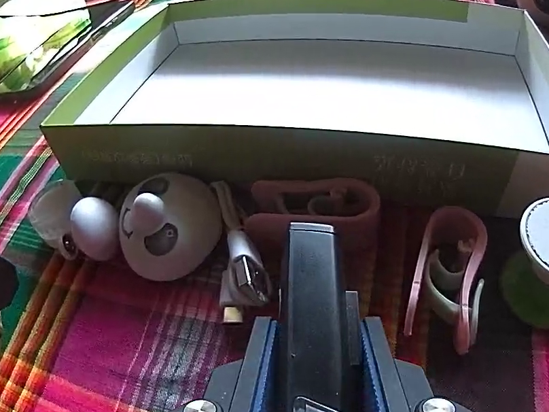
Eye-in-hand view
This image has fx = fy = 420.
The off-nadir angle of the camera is 44°.
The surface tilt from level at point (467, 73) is 2°.
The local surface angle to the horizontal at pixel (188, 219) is 27°.
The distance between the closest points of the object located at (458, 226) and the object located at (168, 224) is 7.0 cm.
